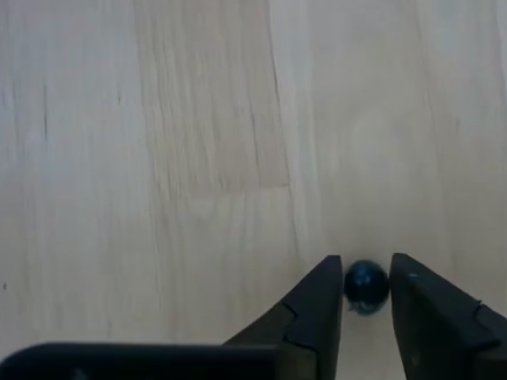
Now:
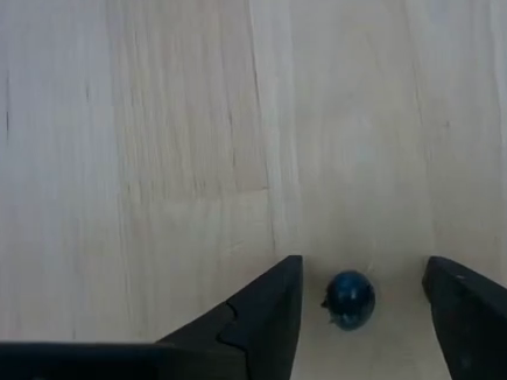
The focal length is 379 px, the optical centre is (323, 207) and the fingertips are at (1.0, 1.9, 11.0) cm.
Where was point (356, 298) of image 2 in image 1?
[371, 286]
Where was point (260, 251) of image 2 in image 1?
[282, 246]
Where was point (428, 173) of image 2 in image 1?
[439, 170]
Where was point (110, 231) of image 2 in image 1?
[142, 228]
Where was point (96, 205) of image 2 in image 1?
[128, 203]
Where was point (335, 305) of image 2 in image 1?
[351, 293]
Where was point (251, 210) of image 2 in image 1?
[273, 206]
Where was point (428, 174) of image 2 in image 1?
[439, 171]
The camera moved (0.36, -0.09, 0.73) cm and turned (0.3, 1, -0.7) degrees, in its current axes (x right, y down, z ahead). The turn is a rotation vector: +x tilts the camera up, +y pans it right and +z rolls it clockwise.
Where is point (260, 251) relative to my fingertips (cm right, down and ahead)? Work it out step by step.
In image 1: (282, 246)
Lens distortion: small
Corrected for the turn = (282, 246) rotated by (-0.3, -1, 0.7) degrees = (275, 248)
Parallax in x = 275 - 260 = 15 px
Pixels from centre = 275 - 323 = -48 px
Depth = (focal length × move right - pixels from centre × move ahead) / parallax = (379 × 0.36 - (-48) × 0.73) / 15 = (136.44 - (-35.04)) / 15 = 171.48 / 15 = 11.4 cm
Right of the camera = (x - centre x) × depth / focal length = (260 - 323) × 11.4 / 379 = -1.9 cm
Down from the camera = (y - centre y) × depth / focal length = (251 - 207) × 11.4 / 379 = 1.3 cm
From the fingertips = (right, down, depth) - fingertips = (-1.9, 1.3, 11.4) - (1.0, 1.9, 11.0) = (-2.9, -0.6, 0.4) cm
Is that point where the fingertips would close? maybe
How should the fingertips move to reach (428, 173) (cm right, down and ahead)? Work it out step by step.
In image 1: (439, 170)
Lens distortion: small
Corrected for the turn = (439, 170) rotated by (-0.3, -1, 0.7) degrees = (432, 174)
Parallax in x = 432 - 428 = 4 px, too small to triangulate
Estimated depth ≈ 11.4 cm
Right of the camera = (x - centre x) × depth / focal length = (428 - 323) × 11.4 / 379 = 3.2 cm
Down from the camera = (y - centre y) × depth / focal length = (173 - 207) × 11.4 / 379 = -1.0 cm
From the fingertips = (right, down, depth) - fingertips = (3.2, -1.0, 11.4) - (1.0, 1.9, 11.0) = (2.2, -2.9, 0.4) cm
Is that point where the fingertips would close? no
